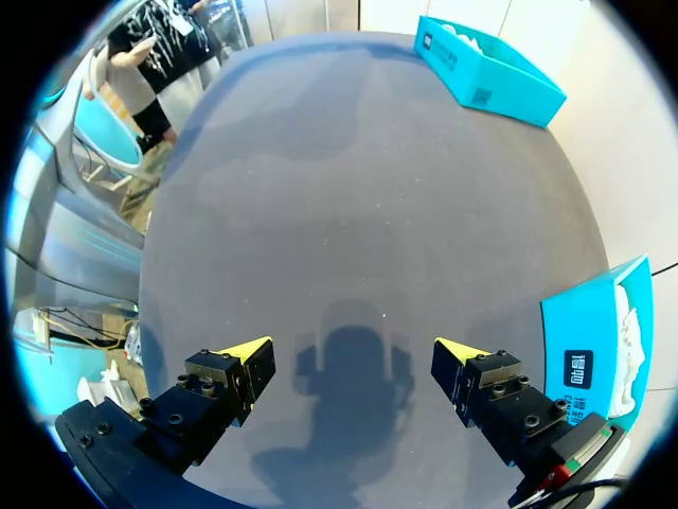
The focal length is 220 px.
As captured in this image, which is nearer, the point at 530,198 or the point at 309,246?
the point at 309,246

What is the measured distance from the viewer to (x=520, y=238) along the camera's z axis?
27.1cm

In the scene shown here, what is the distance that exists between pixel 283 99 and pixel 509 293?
0.528 m

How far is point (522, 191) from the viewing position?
0.967 ft

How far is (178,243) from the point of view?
26.9 centimetres

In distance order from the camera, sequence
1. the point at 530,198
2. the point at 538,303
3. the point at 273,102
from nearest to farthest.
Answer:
the point at 538,303 < the point at 530,198 < the point at 273,102

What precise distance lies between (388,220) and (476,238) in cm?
12.5

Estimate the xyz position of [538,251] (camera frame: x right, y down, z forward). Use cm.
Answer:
(29.4, -1.4, 26.6)

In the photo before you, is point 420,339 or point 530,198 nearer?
point 420,339

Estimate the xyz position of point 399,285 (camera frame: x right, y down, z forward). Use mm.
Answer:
(53, 29, 254)

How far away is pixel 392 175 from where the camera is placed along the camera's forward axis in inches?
11.62

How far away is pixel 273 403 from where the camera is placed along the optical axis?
21.5 cm

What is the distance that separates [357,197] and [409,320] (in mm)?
167

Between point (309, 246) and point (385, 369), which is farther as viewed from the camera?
point (309, 246)

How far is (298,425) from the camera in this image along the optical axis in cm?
20.8

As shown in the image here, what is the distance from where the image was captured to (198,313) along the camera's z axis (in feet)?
0.795

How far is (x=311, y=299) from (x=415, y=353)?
0.443 ft

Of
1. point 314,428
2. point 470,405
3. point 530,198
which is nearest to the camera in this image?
point 470,405

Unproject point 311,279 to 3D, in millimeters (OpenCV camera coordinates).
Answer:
(-49, 22, 256)

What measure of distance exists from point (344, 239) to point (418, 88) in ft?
1.288

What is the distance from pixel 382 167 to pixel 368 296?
183 mm

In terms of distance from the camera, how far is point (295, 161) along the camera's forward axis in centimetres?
30.3

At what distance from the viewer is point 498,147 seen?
1.051 feet
